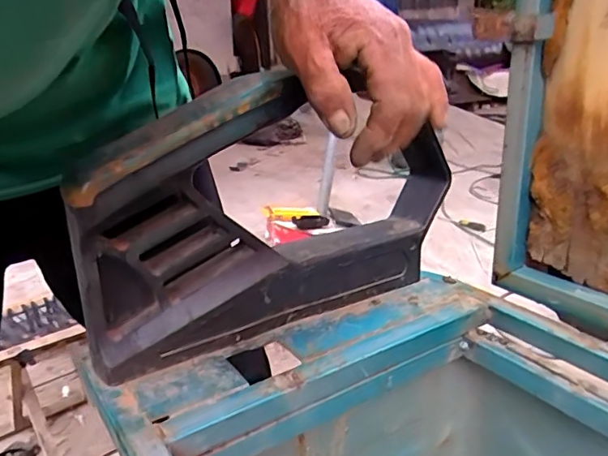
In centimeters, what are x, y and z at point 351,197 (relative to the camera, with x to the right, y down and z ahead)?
(22.4, -14.3, 247.7)

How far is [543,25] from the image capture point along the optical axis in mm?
389

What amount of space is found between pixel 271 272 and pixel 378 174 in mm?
2282

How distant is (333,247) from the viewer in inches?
17.45

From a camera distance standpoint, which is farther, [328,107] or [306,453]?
[306,453]

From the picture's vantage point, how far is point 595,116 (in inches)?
15.57

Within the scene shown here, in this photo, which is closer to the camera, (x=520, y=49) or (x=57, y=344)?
(x=520, y=49)

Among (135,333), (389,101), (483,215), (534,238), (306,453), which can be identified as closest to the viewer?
(389,101)

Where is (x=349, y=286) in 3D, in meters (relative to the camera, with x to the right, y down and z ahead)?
(0.040, 0.051, 0.454)

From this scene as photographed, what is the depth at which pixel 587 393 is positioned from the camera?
0.37 m

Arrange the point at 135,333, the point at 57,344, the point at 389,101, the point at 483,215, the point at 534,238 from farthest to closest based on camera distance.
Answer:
1. the point at 483,215
2. the point at 57,344
3. the point at 534,238
4. the point at 135,333
5. the point at 389,101

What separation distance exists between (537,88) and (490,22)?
0.07m

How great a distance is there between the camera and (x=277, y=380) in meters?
0.35

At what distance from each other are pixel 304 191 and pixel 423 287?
2.20 m

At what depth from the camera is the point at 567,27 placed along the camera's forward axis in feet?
1.29

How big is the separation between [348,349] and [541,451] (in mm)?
193

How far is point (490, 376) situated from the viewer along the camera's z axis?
1.519 ft

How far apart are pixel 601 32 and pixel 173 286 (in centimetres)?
36.1

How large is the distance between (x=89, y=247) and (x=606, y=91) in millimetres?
377

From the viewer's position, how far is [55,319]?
1160 mm

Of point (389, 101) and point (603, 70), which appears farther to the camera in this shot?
point (603, 70)

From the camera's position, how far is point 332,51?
0.32 m

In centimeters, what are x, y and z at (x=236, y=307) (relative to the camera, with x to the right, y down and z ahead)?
(-5.0, 5.8, 38.7)
